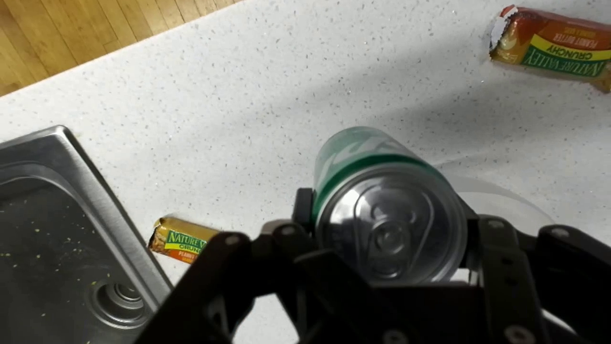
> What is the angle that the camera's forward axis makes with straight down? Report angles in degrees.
22
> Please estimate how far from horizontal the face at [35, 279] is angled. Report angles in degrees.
2
